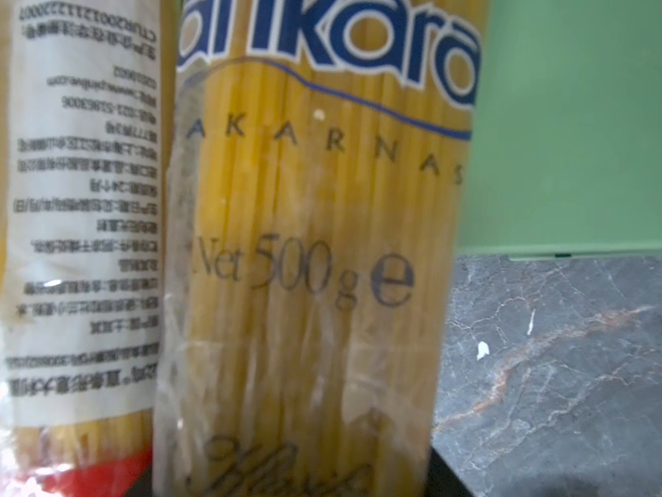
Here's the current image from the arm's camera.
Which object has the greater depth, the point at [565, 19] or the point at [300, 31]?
The point at [565, 19]

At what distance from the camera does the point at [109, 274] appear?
76 millimeters

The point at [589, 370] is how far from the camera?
221 millimeters

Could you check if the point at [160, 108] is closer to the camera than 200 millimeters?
Yes

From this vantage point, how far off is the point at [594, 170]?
101 millimeters

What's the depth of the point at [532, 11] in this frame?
103 millimeters

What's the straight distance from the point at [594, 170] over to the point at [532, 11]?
46 millimeters

